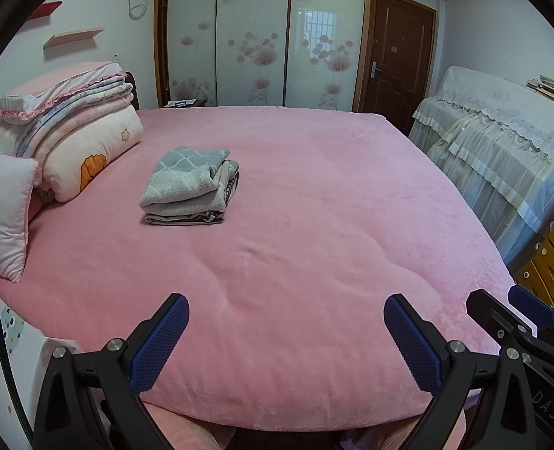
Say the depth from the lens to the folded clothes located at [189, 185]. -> 20.4 inches.
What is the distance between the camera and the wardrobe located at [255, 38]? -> 65.4 inches.
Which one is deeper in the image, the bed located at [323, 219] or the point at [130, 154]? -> The point at [130, 154].
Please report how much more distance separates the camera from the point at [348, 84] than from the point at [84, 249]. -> 57.0 inches.
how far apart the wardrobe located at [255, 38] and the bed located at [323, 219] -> 82.9 inches.
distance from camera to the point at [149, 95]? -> 73.8 inches.
